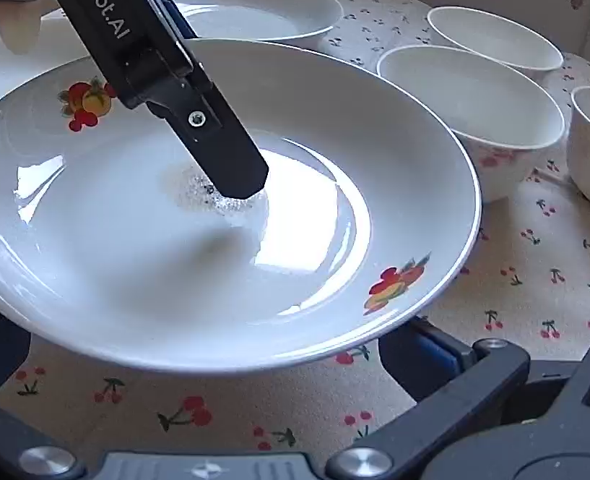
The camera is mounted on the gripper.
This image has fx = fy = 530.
- What's the distance from my viewpoint to point (354,4)?
- 53.4 centimeters
- What's the range from the camera to point (585,136)?
- 28.6 centimeters
- From where this photo was taken, how far away is point (98,159)?
- 18.5 centimeters
- How far does the camera sit from point (552,246)?
- 27.7 centimeters
- How much is the distance from point (354,4) to point (251,311)?
- 47.6 centimeters
- Does point (261,434) lie farther from the camera than point (251,311)? (Y/N)
- Y
- Checking: how far is point (456,74) from my camera right now?
- 31.9 centimeters
